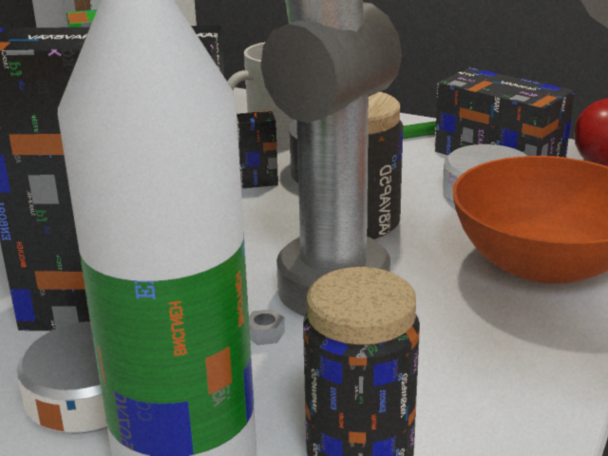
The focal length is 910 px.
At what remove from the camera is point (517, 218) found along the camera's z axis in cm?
80.5

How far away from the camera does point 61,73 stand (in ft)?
1.946

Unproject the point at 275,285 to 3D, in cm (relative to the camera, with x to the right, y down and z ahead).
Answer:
(-2.3, 4.7, 74.2)

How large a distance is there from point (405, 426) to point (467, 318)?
0.187 meters

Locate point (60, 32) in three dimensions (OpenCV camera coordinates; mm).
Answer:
(-166, -133, 621)

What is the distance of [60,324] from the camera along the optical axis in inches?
27.05

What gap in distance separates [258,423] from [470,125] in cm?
45.4

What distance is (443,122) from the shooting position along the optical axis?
95.1 cm

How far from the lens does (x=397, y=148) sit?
0.776 m

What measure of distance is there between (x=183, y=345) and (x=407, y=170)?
0.503 meters

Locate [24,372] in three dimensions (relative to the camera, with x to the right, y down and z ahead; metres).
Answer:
(-0.180, 0.093, 0.588)

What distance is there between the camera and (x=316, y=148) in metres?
0.646

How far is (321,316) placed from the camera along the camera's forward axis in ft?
1.615

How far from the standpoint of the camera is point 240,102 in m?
1.121

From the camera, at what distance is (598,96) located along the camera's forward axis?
45.36 inches

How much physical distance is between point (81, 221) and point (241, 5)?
931mm

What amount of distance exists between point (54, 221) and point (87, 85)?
242 mm

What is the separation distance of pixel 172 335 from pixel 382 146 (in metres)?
0.343
